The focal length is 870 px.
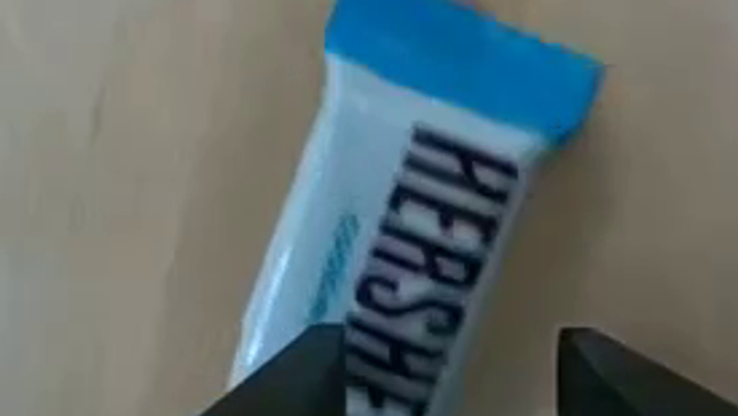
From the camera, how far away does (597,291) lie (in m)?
0.11

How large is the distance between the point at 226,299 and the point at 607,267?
5.3cm

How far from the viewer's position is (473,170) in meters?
0.10

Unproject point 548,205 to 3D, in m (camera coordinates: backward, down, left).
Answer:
(-0.111, 0.000, -0.023)

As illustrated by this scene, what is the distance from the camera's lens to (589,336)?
0.10 meters

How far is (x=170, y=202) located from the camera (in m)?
0.13

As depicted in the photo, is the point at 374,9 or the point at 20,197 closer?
the point at 374,9

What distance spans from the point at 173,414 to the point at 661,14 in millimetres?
89

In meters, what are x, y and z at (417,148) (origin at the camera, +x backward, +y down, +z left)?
(-0.104, -0.007, -0.006)

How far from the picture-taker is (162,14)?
0.400 ft

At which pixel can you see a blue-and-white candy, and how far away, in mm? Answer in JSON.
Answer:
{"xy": [425, 269], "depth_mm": 106}

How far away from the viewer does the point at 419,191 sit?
0.10 metres

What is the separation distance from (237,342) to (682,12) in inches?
2.93

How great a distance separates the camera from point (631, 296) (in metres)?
0.11

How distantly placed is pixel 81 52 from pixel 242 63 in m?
0.03

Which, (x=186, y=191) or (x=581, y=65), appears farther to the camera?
(x=186, y=191)

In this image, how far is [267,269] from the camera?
11.3cm
